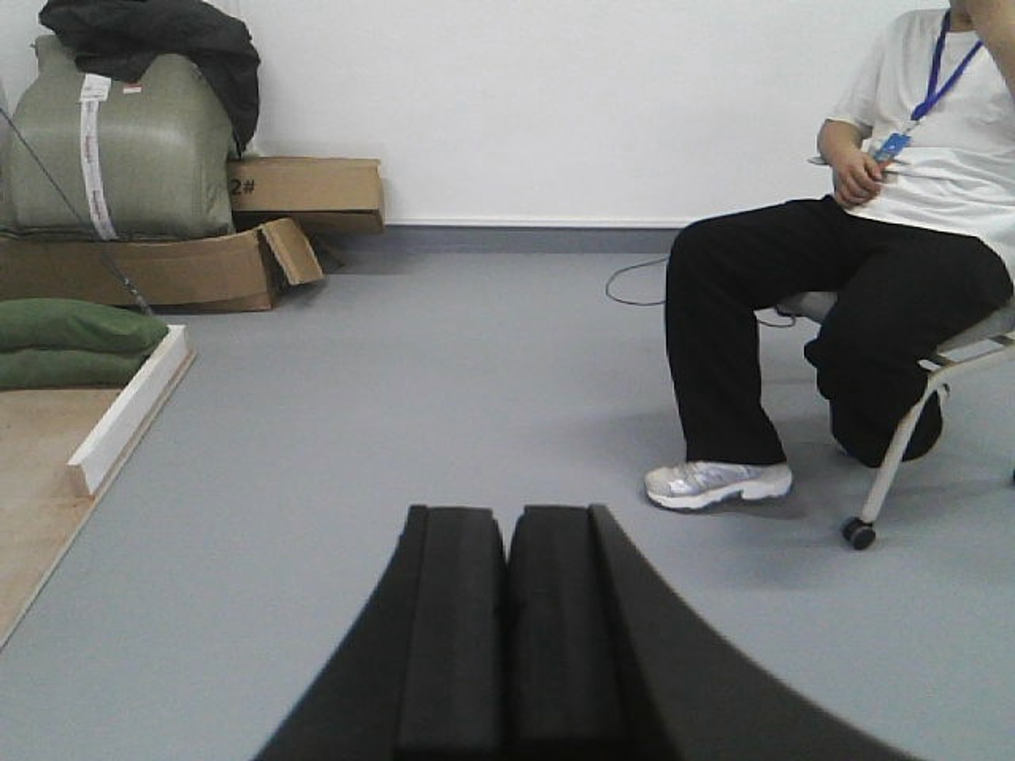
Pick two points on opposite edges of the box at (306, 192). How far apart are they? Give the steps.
Physical size ≈ 23.4 cm
Opposite edges: (306, 157), (306, 229)
Size in the image = 229 - 157 = 72 px
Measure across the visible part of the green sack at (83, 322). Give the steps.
Physical size ≈ 11.8 cm
Opposite edges: (83, 350), (84, 302)
Size in the image = sqrt((84 - 83)^2 + (350 - 302)^2) = 48 px
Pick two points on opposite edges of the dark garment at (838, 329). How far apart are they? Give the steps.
Physical size ≈ 44.7 cm
Opposite edges: (837, 436), (840, 208)
Size in the image = sqrt((840 - 837)^2 + (436 - 208)^2) = 228 px
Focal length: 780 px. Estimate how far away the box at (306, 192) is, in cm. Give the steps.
Distance from the camera = focal length * physical size / size in the image = 780 * 23.4 / 72 = 253.5 cm
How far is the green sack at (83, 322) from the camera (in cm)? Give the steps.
Distance from the camera = focal length * physical size / size in the image = 780 * 11.8 / 48 = 191.8 cm
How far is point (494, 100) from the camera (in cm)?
268.5
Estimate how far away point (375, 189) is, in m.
2.543
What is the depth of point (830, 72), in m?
2.667
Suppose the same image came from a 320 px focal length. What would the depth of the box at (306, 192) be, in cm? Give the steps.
Distance from the camera = focal length * physical size / size in the image = 320 * 23.4 / 72 = 104.0 cm
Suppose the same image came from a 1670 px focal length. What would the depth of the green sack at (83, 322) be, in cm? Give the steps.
Distance from the camera = focal length * physical size / size in the image = 1670 * 11.8 / 48 = 410.5 cm
